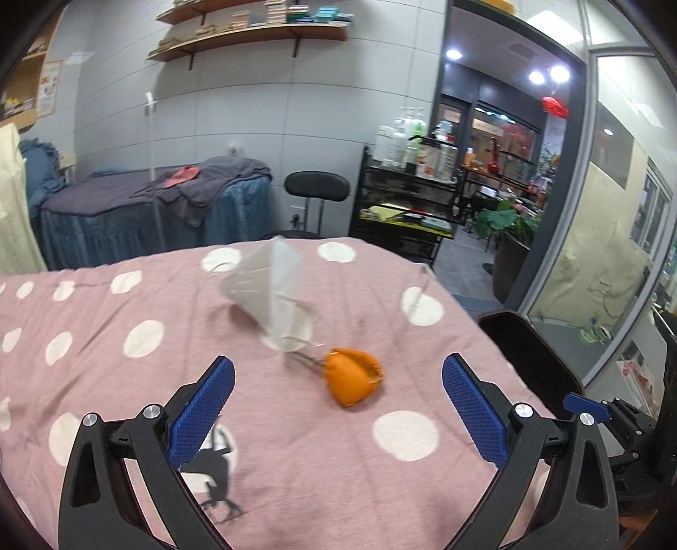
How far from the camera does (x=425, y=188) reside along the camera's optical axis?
82.4cm

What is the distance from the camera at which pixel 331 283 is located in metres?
0.38

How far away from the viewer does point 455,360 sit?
0.328 feet

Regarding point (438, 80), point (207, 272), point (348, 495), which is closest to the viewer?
point (348, 495)

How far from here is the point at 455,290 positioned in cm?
205.1

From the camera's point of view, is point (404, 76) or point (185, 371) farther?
point (404, 76)

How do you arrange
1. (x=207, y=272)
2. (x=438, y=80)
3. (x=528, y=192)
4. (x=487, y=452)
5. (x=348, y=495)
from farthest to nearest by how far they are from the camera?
(x=528, y=192)
(x=438, y=80)
(x=207, y=272)
(x=348, y=495)
(x=487, y=452)

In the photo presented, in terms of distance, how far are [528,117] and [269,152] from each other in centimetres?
463.0

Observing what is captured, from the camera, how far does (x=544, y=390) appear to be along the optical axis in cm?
40.7

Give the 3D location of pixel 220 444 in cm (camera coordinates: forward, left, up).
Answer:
(17.1, 10.0, -13.4)

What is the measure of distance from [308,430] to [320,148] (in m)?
1.31

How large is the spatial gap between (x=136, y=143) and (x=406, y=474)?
2165mm

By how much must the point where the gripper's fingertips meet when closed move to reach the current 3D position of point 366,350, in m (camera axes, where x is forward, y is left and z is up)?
(0.186, -0.033, -0.048)

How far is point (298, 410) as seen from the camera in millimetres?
235

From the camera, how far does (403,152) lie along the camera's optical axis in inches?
33.93

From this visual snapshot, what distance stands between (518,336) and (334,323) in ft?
1.49

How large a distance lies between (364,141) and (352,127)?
0.312 ft

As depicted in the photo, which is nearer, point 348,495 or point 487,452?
point 487,452

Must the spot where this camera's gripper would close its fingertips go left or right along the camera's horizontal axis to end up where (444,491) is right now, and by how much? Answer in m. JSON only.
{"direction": "right", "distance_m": 0.088}

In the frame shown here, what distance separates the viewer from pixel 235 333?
291 mm

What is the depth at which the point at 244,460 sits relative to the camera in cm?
16.6

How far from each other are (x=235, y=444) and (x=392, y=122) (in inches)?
53.53

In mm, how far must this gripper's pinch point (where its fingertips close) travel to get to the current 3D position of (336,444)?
141

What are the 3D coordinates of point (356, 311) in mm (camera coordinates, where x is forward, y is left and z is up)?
(346, -22, -36)

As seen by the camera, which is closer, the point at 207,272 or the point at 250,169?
the point at 207,272

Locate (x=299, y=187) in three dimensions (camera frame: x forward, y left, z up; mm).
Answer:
(1154, 188, 456)

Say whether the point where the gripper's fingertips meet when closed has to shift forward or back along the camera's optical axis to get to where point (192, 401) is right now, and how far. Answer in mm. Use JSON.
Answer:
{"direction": "back", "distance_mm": 58}
